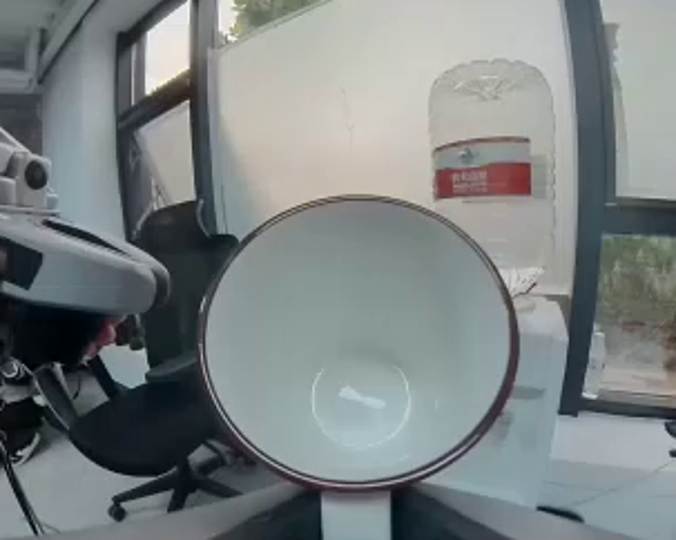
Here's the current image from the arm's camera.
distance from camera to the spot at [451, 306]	98 millimeters
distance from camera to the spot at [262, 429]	82 millimeters
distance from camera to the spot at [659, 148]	748 millimeters
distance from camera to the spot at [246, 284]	101 millimeters
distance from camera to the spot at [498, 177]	537 millimeters
